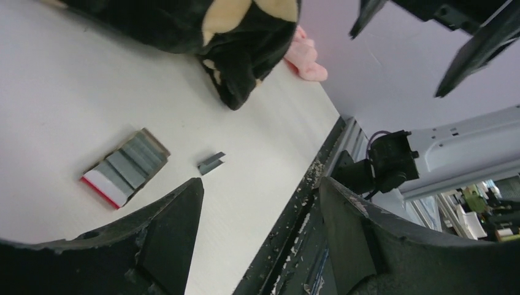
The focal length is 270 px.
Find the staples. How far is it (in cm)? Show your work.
Pixel: (212, 162)
Opposite edges: (198, 170), (225, 154)
Apparent span = sqrt((225 - 198)**2 + (170 - 154)**2) = 31 px
True span ~ 3.8 cm
Depth = focal length * true span / apparent span = 270 * 3.8 / 31 = 33.1 cm
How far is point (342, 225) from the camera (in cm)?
10.7
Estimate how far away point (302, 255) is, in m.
0.369
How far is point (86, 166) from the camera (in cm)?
21.8
